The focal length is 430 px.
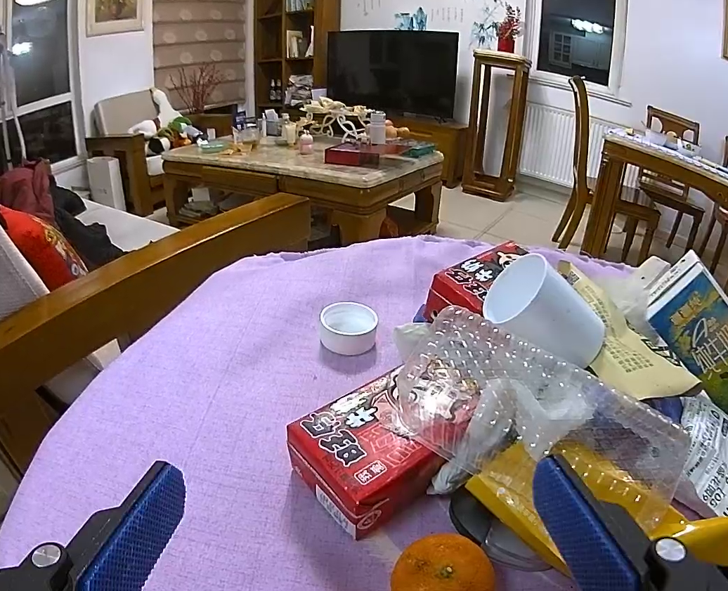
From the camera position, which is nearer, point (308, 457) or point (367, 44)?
point (308, 457)

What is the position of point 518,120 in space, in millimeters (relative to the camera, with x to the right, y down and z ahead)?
(1132, -1316, 2889)

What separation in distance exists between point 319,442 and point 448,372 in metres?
0.055

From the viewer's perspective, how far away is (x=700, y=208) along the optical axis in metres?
2.116

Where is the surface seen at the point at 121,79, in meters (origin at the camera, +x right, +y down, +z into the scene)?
(-1.931, -1.806, 2.804)

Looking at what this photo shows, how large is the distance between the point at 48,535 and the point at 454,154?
3.332 meters

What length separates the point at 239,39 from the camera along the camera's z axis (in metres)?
3.629

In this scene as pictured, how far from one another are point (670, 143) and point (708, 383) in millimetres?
1986

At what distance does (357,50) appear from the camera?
10.911 feet

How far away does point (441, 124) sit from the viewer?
3.110 meters

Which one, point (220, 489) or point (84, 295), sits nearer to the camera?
point (220, 489)

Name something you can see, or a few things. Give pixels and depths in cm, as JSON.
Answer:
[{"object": "dining table", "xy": [714, 183], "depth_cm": 129.6}, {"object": "dark television", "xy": [392, 74], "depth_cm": 324.3}, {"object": "wooden bookshelf", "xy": [297, 31], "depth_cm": 356.2}, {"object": "cluttered coffee table", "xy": [303, 169], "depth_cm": 176.0}, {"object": "pale tiled floor", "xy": [482, 211], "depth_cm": 277.1}]

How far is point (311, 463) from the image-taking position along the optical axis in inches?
6.03

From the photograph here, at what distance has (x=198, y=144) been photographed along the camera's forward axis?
228.7 centimetres

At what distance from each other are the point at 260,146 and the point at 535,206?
77.86 inches

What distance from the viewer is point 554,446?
0.132 metres

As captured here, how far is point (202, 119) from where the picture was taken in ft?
9.980

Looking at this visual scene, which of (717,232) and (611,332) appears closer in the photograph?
(611,332)
